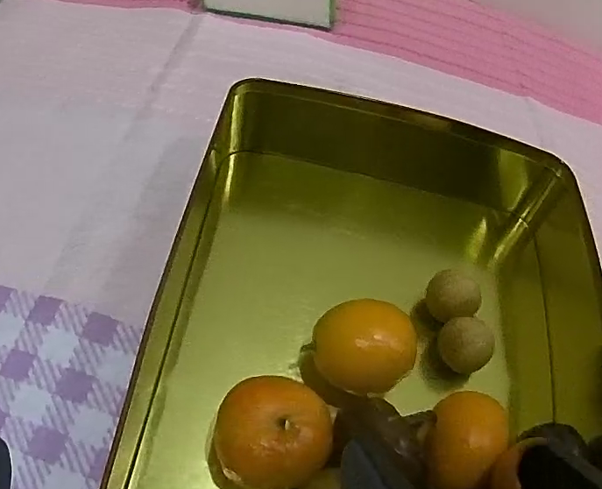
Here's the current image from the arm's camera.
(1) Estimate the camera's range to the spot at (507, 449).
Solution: 166 mm
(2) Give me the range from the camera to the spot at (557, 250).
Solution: 247 mm
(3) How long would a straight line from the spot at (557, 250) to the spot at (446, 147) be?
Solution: 73 mm
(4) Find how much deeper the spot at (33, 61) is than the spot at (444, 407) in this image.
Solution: 120 mm
